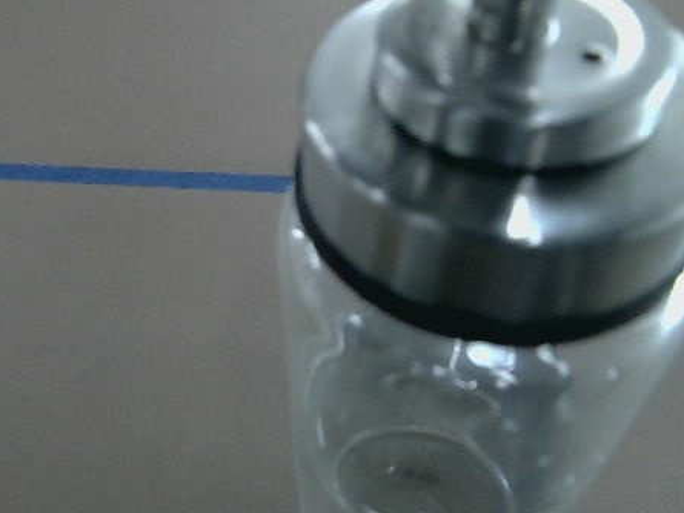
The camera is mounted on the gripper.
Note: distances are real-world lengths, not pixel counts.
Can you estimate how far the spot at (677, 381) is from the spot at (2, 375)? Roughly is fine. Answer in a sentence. The distance of the spot at (2, 375) from the spot at (677, 381) is about 9 inches.
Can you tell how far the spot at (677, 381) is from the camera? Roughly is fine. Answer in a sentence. From the viewpoint of this photo, the spot at (677, 381) is 10 inches away.
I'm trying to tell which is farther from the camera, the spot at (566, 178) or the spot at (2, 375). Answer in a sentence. Comparing the spot at (2, 375) and the spot at (566, 178), the more distant object is the spot at (2, 375).
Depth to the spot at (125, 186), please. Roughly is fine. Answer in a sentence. The spot at (125, 186) lies at roughly 12 inches from the camera.
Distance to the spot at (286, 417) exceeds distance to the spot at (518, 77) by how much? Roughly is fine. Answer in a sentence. Relative to the camera, the spot at (286, 417) is deeper than the spot at (518, 77) by 6 inches.
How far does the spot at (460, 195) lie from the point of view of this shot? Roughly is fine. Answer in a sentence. In camera coordinates, the spot at (460, 195) has a depth of 4 inches.
